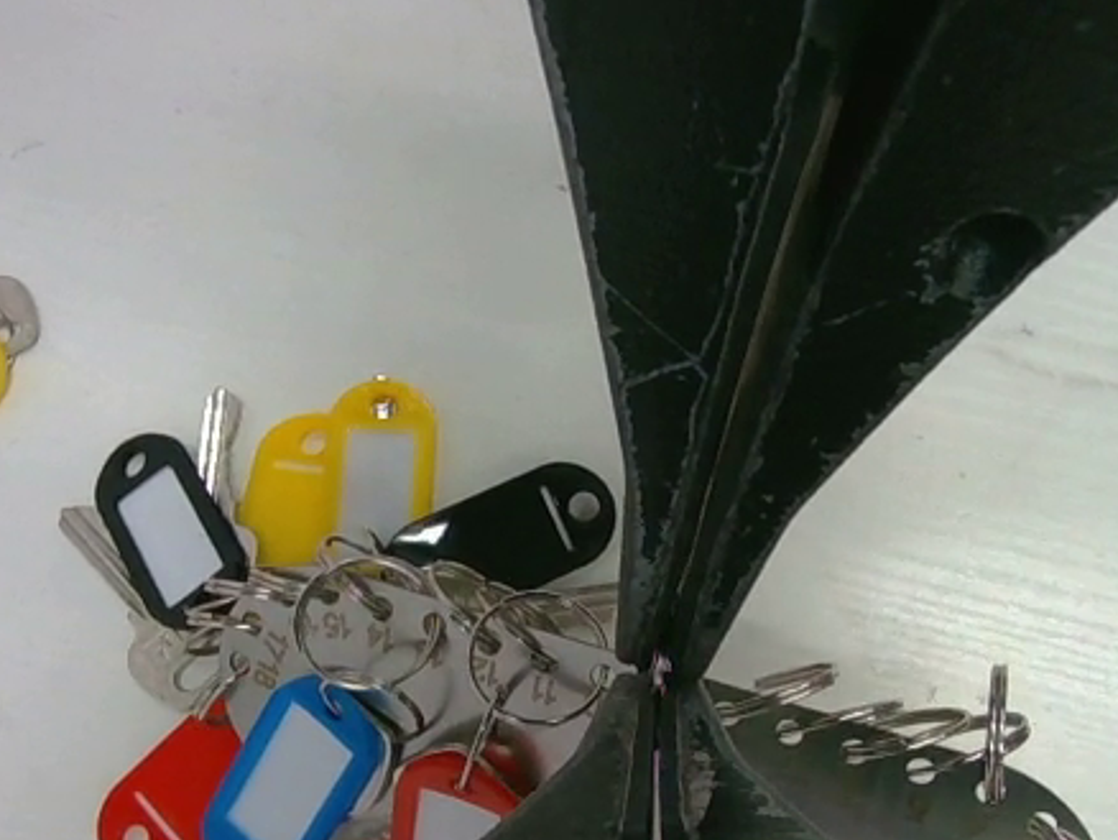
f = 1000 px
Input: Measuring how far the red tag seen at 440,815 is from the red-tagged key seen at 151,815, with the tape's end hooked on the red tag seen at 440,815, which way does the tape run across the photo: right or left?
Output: Left.
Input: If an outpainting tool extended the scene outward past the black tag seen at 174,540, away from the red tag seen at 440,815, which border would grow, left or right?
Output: Left.
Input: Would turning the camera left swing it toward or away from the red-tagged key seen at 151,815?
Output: Toward.
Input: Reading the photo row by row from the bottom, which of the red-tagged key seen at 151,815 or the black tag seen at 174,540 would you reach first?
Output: The red-tagged key.
